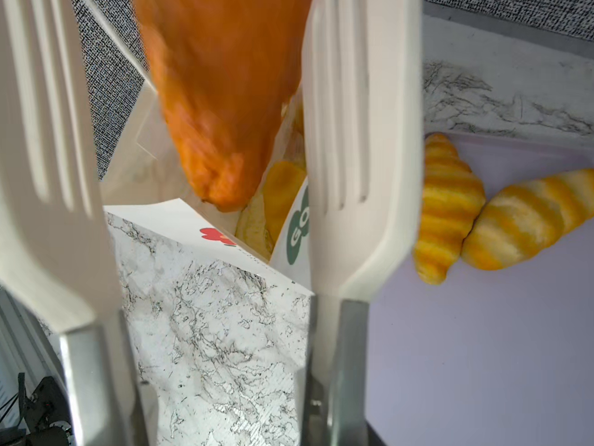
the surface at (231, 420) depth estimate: 0.356 metres
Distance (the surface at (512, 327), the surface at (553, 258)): 0.072 metres
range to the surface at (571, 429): 0.304 metres
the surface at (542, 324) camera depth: 0.327 metres
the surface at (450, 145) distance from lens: 0.364 metres
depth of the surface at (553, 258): 0.339 metres
